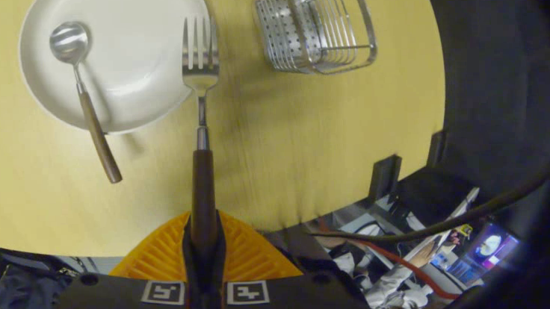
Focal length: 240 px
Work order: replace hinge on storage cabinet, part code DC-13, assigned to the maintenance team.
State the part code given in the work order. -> DC-13
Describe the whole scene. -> A robot gripper with orange fingers holds a dark-handled fork over a pale yellow table. A white plate with a spoon on it and a metal wire basket are on the table. Beyond the table's edge there is a dark floor with a cluttered area that includes cables and a lit screen.
Say the depth of the pale yellow wooden table at (338, 144). Use cm. -> 33.5 centimetres.
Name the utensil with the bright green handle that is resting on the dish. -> A spoon, but its handle is brown.
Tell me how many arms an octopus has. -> An octopus has eight arms.
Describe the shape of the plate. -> The plate is round.
How do point (35, 59) and point (331, 18) compare, which is closer to the camera? -> Point (35, 59).
Give me the range from the camera to point (167, 265). Use cm. -> 8.4 centimetres.
